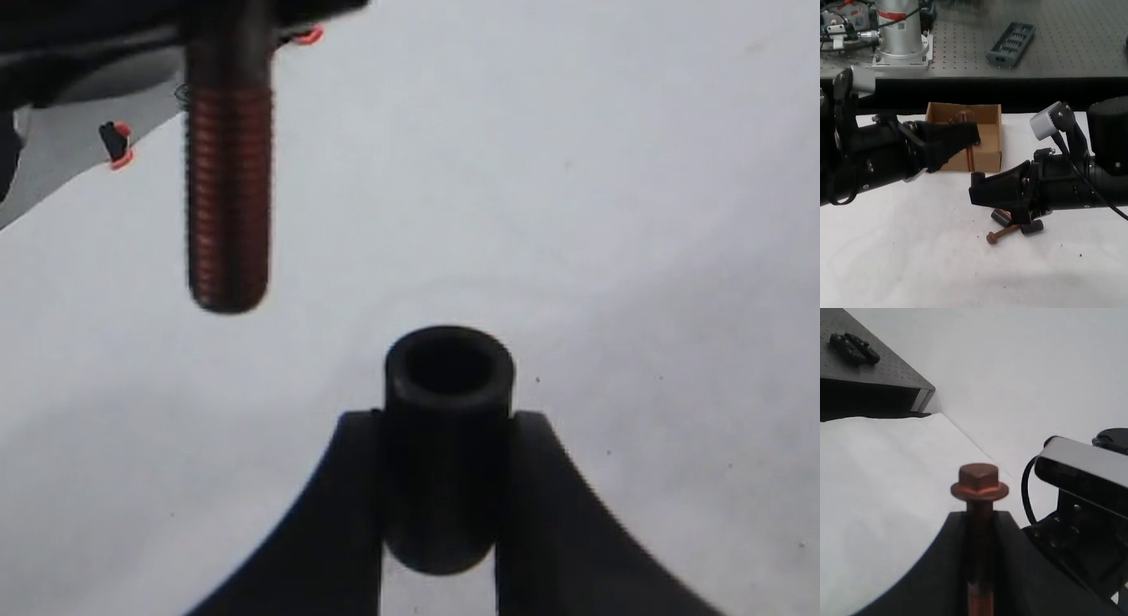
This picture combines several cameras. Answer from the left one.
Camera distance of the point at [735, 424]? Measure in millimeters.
272 millimeters

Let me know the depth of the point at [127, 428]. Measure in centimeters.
40.8 centimeters

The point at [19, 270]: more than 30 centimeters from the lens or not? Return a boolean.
true

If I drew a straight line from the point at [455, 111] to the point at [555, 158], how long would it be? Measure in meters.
0.089 meters

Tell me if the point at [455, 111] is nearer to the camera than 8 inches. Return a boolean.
false

